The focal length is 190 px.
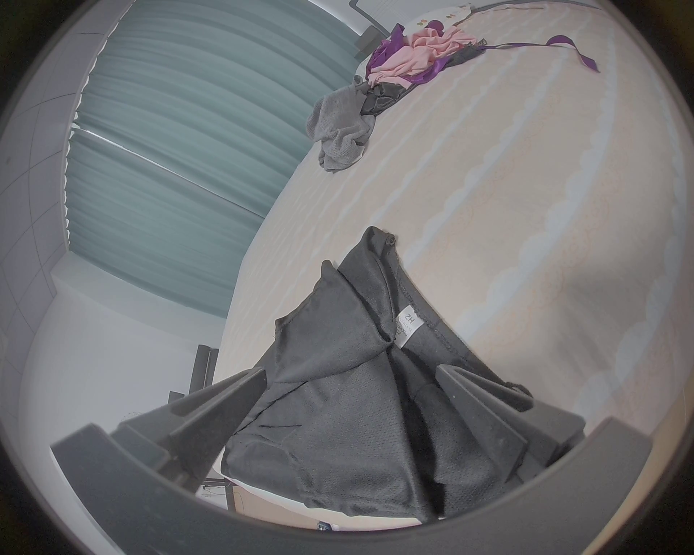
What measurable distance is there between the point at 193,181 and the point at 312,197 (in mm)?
1513

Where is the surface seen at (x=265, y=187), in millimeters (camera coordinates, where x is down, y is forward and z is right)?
(-760, 1409, -680)

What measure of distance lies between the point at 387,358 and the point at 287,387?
14.5cm

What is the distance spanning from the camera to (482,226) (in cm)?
11.0

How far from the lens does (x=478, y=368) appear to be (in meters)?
0.083

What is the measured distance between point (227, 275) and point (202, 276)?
1.031 ft

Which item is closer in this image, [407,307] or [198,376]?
[407,307]

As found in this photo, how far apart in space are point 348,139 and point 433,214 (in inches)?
10.02

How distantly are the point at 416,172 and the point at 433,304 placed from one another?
147mm

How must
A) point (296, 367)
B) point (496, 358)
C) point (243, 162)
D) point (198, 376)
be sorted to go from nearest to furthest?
point (496, 358)
point (296, 367)
point (243, 162)
point (198, 376)

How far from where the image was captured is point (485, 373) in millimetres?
79

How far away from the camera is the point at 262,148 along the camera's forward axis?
3.927 feet

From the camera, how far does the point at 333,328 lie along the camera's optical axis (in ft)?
0.570

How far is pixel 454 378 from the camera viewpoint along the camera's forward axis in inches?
2.82

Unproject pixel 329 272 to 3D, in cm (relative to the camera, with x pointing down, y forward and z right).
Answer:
(-0.6, 21.4, -1.9)

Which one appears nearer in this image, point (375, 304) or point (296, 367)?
point (375, 304)

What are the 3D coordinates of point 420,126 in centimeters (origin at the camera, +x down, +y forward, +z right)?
(-21.2, 20.8, 10.5)

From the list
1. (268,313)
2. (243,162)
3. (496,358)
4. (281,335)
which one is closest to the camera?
(496,358)

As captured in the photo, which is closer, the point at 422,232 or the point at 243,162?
the point at 422,232

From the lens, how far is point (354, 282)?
0.177 meters

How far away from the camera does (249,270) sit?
2.804ft

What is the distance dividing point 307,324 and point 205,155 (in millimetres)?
1707

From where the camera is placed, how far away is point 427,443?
2.91 inches
